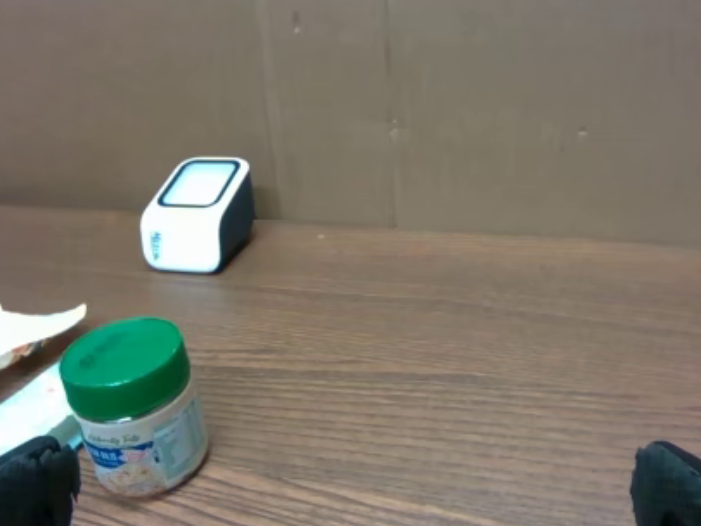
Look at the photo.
Seen from the camera, the spot at column 106, row 85 lies at a depth of 27.9 inches.
Along the camera's viewing axis, the spot at column 373, row 314 is 19.2 inches out.
Along the camera's viewing axis, the spot at column 23, row 251 is 26.3 inches out.
The actual distance between the spot at column 506, row 217 and the spot at column 63, row 483 is close to 22.4 inches.
By my estimate, the spot at column 506, row 217 is 23.9 inches from the camera.
